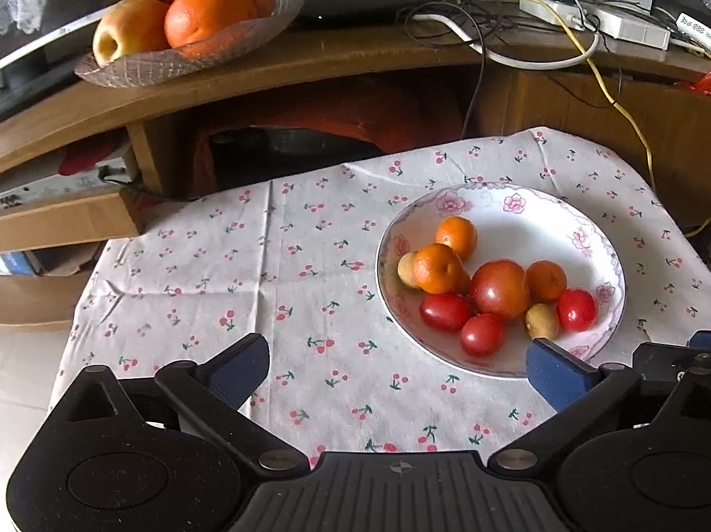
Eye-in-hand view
How much jaw opening does the big red-orange tomato at <499, 287> require? 36 millimetres
What is the depth value of the router at <369, 2>? 406 millimetres
Is the big red-orange tomato at <499, 287> farther from the camera than the white floral plate at <589, 230>, or is it the other way around? The white floral plate
